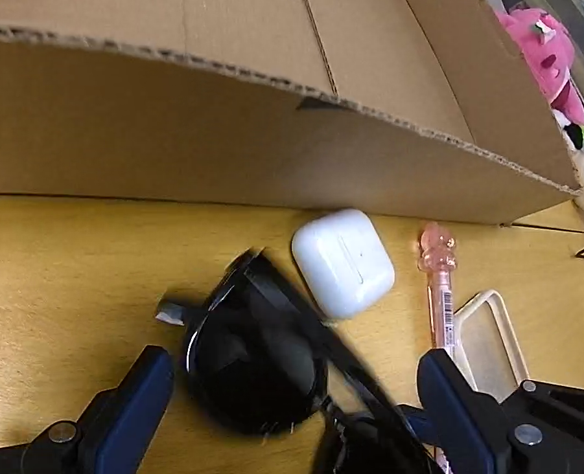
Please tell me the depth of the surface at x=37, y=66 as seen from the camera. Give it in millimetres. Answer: 58
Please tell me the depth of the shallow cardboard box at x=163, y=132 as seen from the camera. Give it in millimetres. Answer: 92
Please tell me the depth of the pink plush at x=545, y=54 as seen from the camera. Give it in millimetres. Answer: 438
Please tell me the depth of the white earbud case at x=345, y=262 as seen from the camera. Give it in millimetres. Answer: 153
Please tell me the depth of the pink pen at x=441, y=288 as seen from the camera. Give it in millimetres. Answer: 206
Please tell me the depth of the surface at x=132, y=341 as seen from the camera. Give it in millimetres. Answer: 117
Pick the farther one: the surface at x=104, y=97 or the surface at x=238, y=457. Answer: surface at x=238, y=457
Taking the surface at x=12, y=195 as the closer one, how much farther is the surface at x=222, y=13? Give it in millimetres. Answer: 77
